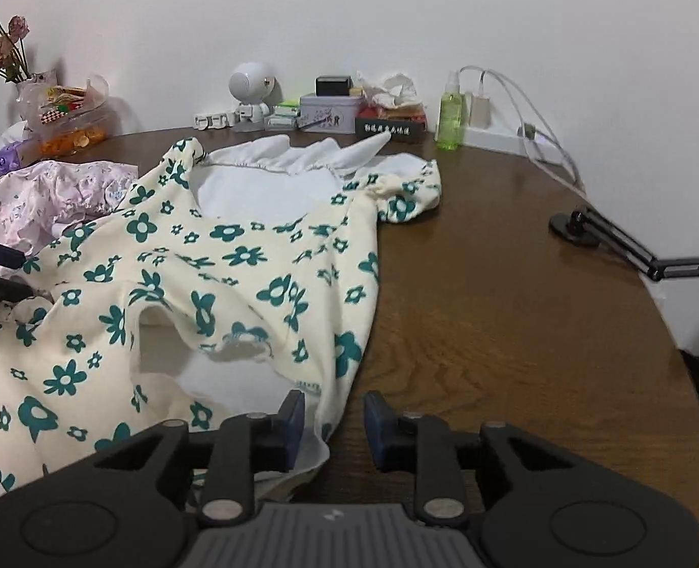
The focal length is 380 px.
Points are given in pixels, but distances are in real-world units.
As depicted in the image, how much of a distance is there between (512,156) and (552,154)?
0.252 ft

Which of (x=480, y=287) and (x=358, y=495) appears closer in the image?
(x=358, y=495)

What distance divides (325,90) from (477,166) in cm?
28.7

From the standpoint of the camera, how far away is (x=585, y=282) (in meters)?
0.29

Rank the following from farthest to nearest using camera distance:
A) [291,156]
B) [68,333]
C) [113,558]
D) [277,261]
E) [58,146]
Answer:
[58,146], [291,156], [277,261], [68,333], [113,558]

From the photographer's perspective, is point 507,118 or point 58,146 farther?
point 58,146

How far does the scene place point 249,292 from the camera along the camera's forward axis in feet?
0.84

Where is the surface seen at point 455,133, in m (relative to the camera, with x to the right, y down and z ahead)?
(0.165, -0.236, 0.550)

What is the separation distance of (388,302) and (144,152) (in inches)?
23.24

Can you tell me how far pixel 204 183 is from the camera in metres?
0.39

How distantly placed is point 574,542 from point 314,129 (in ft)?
2.18

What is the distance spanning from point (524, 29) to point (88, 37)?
3.178 feet

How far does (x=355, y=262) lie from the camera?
0.27 metres

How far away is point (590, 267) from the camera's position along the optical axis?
31.3cm

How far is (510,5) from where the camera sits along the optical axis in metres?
0.47

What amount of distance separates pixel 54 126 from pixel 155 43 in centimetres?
30.6

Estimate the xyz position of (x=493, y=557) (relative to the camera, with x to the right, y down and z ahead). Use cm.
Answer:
(2.2, 4.0, 4.3)

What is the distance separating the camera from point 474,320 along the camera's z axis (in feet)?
0.83

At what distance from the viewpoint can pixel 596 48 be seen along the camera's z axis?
1.501 ft

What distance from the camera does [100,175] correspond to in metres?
0.39

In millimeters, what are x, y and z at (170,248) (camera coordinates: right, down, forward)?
(-151, -32, 301)

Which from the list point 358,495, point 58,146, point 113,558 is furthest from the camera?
point 58,146

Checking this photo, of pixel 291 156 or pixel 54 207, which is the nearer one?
pixel 54 207
